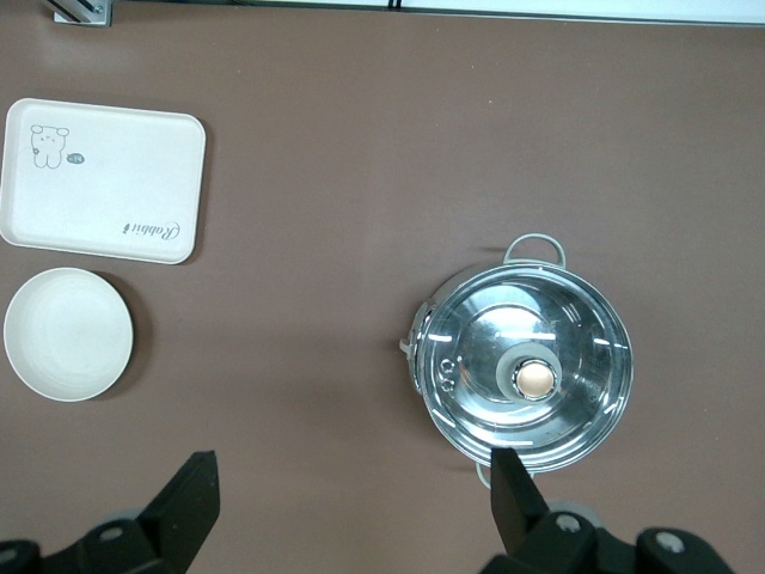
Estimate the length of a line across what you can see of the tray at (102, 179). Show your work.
Physical span ~ 21.9 cm
Opposite edges: (93, 253), (108, 107)
Apparent span = sqrt((108 - 93)**2 + (253 - 107)**2) = 147 px
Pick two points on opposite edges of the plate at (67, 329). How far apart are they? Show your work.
Physical span ~ 19.7 cm
Opposite edges: (68, 268), (68, 401)
Apparent span = 401 - 268 = 133 px
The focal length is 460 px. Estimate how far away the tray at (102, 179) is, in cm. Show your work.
Depth = focal length * physical span / apparent span = 460 * 21.9 / 147 = 68.5 cm
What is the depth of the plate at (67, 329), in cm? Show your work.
Depth = focal length * physical span / apparent span = 460 * 19.7 / 133 = 68.1 cm
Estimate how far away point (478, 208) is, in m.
0.65
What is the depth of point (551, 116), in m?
0.64
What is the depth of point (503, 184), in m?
0.65
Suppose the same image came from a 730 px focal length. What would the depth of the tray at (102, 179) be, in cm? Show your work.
Depth = focal length * physical span / apparent span = 730 * 21.9 / 147 = 108.8 cm
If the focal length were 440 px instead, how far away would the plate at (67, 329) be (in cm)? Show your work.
Depth = focal length * physical span / apparent span = 440 * 19.7 / 133 = 65.2 cm
